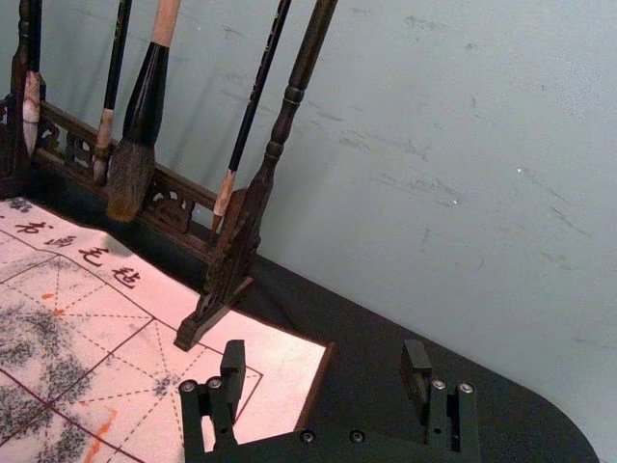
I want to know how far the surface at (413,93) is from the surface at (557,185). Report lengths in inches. 6.2
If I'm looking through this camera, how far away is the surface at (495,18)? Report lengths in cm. 31.9
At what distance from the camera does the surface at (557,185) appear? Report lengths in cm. 34.5
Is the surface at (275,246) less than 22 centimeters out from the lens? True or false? False
